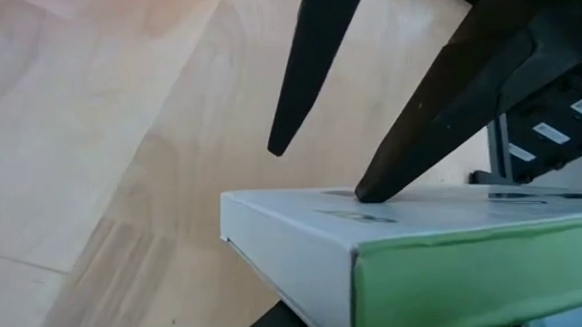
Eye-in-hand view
Before grasping the small white box near (459, 277), does the gripper need to go left? (yes/no)
no

In this picture, how far from the camera is the small white box near (459, 277)?
around 5 cm

